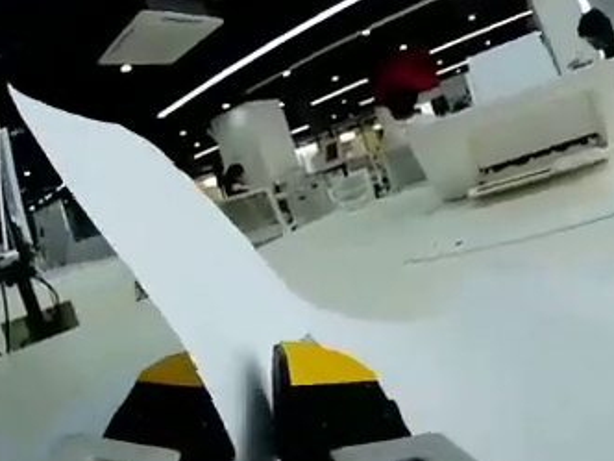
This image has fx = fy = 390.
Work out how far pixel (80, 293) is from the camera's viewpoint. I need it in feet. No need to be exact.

5 ft

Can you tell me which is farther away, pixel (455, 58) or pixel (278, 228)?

pixel (455, 58)

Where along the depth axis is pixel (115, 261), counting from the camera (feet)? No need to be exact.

6 ft

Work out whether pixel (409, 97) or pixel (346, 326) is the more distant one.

pixel (409, 97)

